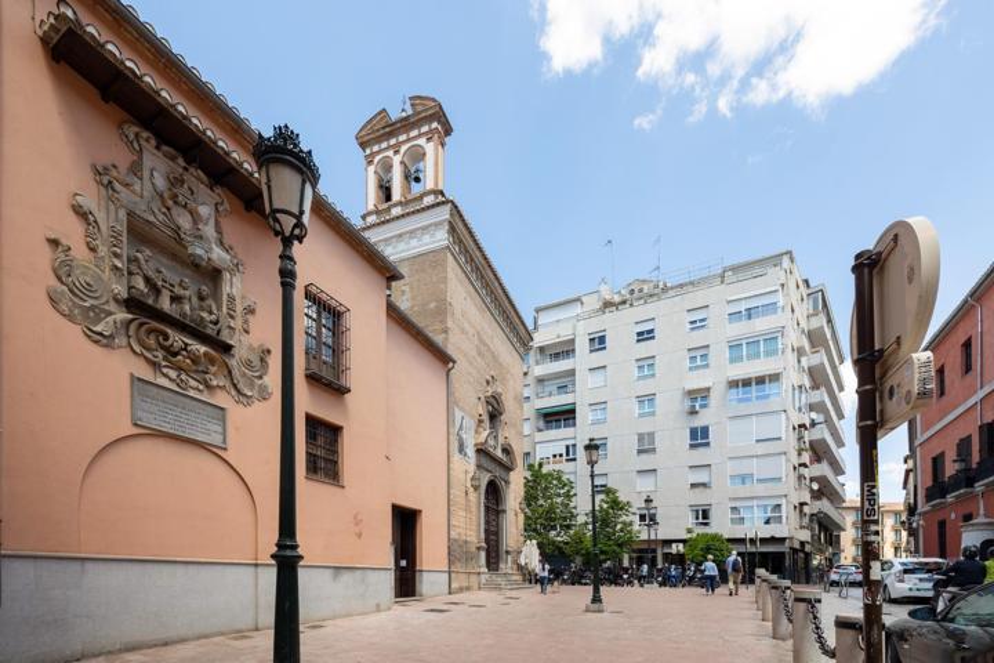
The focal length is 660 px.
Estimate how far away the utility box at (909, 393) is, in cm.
280.1
